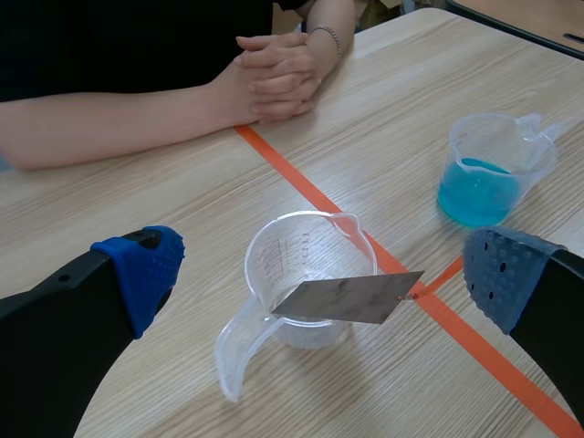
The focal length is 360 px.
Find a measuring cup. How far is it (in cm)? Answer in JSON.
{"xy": [305, 245], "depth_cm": 30.0}
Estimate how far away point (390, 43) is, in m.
0.631
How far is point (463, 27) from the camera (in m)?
0.658
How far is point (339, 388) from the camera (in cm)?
28.4
